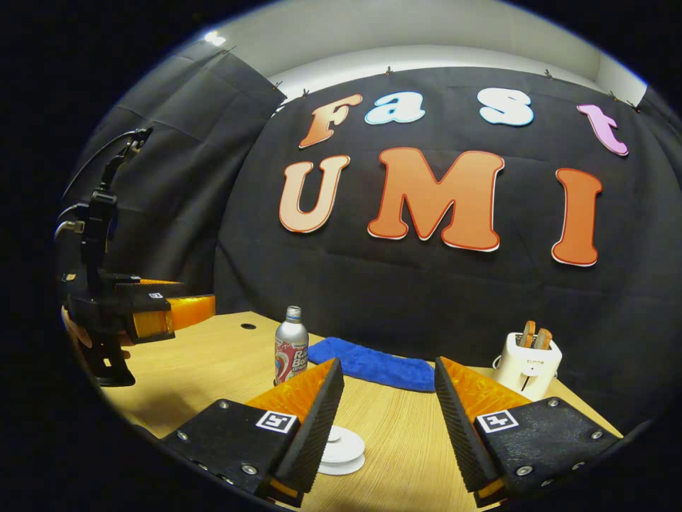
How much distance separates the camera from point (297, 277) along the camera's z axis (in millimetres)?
792

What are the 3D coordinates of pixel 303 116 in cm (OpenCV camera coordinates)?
(-24.4, -83.3, 98.7)

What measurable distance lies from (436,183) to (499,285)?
0.359 m

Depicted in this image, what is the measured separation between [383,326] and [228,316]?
61.3 centimetres

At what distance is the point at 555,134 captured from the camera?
0.348 m

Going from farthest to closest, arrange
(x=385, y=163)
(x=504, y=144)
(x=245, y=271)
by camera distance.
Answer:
1. (x=245, y=271)
2. (x=385, y=163)
3. (x=504, y=144)

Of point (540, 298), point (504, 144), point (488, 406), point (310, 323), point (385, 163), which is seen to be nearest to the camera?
point (488, 406)

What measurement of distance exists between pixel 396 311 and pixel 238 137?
50.46 inches

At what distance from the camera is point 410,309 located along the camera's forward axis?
1.912 feet

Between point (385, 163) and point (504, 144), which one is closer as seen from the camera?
point (504, 144)

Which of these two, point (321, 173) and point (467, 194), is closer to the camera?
point (467, 194)

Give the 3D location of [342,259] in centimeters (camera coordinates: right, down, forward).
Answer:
(0.3, 1.4, 70.2)

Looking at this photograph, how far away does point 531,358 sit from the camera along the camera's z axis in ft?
0.825

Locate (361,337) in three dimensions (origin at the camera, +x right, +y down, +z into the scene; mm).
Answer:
(54, 283, 656)

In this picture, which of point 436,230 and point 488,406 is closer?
point 488,406

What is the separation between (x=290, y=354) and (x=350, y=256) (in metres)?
0.398

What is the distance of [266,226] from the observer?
3.044 feet

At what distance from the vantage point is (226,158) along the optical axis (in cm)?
100.8

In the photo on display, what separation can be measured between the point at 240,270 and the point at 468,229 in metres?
0.940

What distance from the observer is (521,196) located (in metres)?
0.424

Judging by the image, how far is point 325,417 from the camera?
0.286 ft

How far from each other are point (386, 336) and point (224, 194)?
1.076 m

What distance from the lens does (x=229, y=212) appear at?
1093 mm
